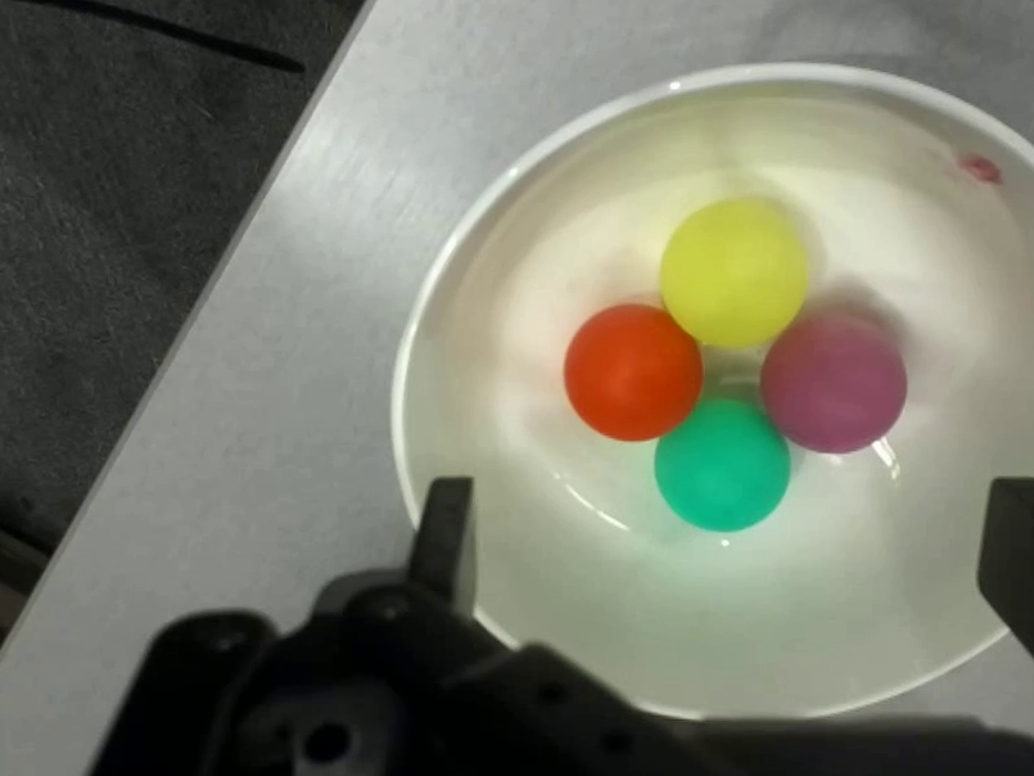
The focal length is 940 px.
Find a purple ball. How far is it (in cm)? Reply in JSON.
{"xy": [834, 383], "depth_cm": 25.5}
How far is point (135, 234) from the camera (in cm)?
110.8
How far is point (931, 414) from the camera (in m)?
0.28
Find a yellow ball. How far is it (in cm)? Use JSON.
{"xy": [734, 273], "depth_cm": 24.3}
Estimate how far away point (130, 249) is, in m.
1.12
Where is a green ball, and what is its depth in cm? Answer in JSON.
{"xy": [723, 465], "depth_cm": 26.6}
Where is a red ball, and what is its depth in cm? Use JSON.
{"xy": [635, 374], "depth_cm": 25.8}
